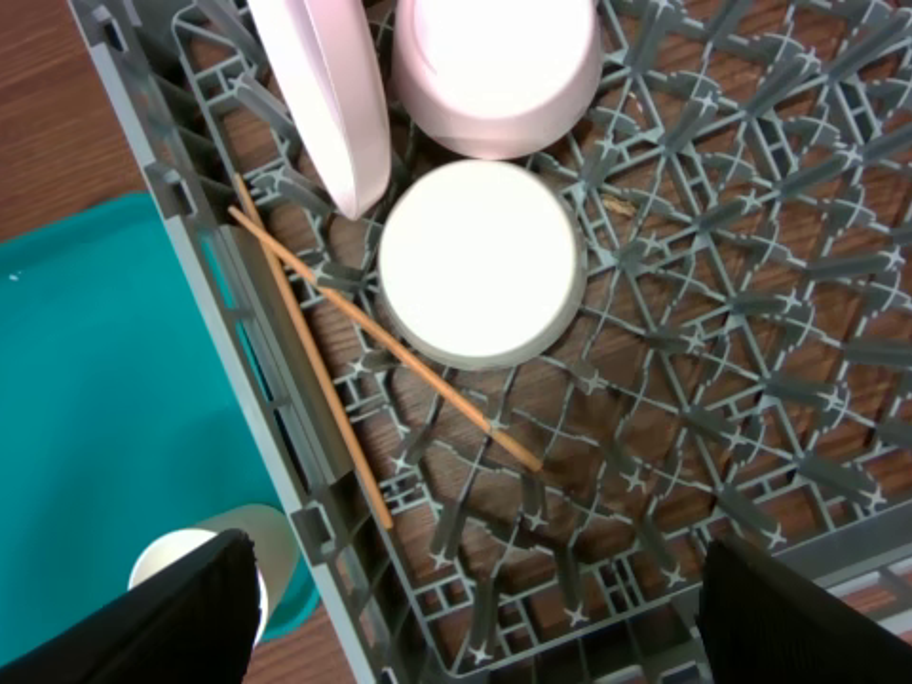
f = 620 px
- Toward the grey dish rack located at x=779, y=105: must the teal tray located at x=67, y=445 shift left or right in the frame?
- Right
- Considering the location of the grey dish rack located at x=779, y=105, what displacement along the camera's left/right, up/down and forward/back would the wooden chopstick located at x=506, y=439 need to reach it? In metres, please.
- Right 0.166 metres, then up 0.200 metres, then forward 0.009 metres
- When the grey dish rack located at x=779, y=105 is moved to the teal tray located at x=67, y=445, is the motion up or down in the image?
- Down
